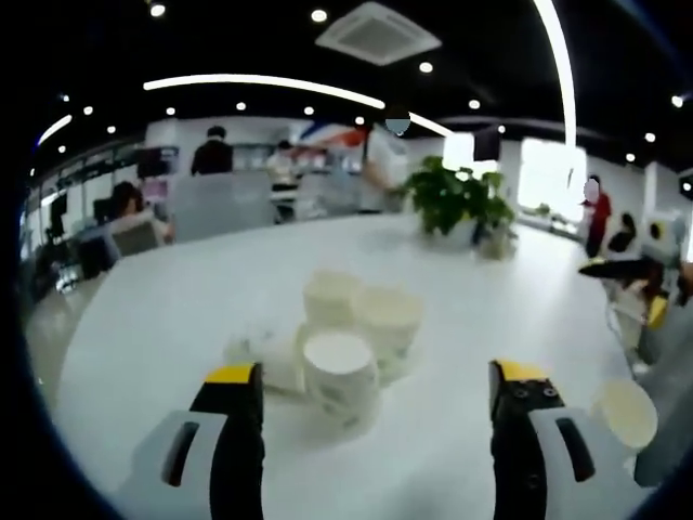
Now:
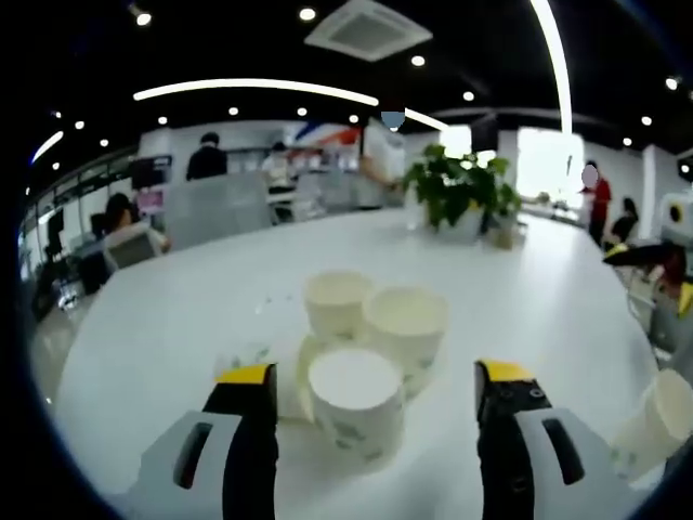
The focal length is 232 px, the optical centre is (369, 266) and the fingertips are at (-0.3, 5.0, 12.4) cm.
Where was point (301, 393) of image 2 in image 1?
[296, 371]
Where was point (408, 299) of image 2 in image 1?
[392, 297]
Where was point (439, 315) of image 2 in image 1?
[416, 312]
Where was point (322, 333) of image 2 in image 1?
[316, 321]
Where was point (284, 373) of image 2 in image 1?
[281, 353]
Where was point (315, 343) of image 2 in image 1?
[310, 328]
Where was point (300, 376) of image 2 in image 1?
[296, 356]
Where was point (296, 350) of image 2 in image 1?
[293, 335]
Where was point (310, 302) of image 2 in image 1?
[305, 294]
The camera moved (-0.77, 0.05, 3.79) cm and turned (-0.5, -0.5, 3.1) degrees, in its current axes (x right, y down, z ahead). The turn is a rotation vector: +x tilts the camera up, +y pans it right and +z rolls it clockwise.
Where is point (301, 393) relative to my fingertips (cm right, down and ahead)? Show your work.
Match in image 1: (296, 371)
Lens distortion: too large to triangulate
Estimated depth ≈ 14.0 cm
Right of the camera ≈ -4.8 cm
Down from the camera ≈ 8.9 cm
Offset = (right, down, depth) − fingertips = (-4.8, 8.9, 14.0) − (-0.3, 5.0, 12.4) = (-4.5, 3.9, 1.6) cm
Between the fingers? no
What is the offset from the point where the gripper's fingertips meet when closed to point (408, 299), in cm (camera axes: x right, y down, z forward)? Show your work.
Match in image 1: (392, 297)
Lens distortion: too large to triangulate
Estimated depth ≈ 19.6 cm
Right of the camera = (x − centre x) × depth / focal length = (408 − 369) × 19.6 / 232 = 3.3 cm
Down from the camera = (y − centre y) × depth / focal length = (299 − 266) × 19.6 / 232 = 2.8 cm
Offset = (right, down, depth) − fingertips = (3.3, 2.8, 19.6) − (-0.3, 5.0, 12.4) = (3.6, -2.2, 7.2) cm
Between the fingers? no
